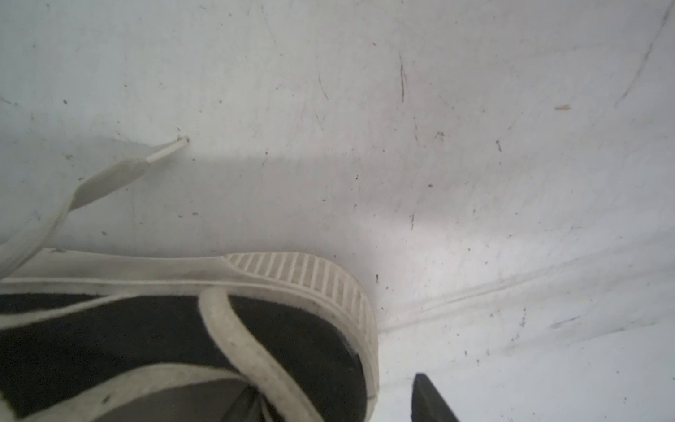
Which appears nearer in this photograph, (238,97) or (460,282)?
(238,97)

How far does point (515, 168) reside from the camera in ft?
0.462

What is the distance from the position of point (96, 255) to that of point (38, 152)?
4.6 cm

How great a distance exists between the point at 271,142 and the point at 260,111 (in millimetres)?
13

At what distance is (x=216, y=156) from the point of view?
132 mm

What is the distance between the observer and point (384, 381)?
0.528ft

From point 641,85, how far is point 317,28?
146mm

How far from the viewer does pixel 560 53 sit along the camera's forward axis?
13.2 centimetres

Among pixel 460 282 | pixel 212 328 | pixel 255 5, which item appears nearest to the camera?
pixel 212 328

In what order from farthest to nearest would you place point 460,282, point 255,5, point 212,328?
1. point 460,282
2. point 255,5
3. point 212,328

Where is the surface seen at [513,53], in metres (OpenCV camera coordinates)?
(0.076, -0.063, 0.131)

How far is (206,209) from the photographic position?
13.7cm

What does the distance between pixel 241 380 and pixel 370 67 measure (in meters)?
0.120

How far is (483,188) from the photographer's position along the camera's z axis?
14.2 cm

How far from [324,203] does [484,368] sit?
12.3 centimetres

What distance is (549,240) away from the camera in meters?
0.149

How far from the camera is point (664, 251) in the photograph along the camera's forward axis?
0.502 ft

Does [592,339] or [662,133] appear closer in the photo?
[662,133]

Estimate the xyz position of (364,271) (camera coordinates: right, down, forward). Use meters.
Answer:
(0.013, 0.028, 0.147)

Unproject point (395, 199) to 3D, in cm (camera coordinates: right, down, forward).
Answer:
(2.7, -0.5, 14.1)

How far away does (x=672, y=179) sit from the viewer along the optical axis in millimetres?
145
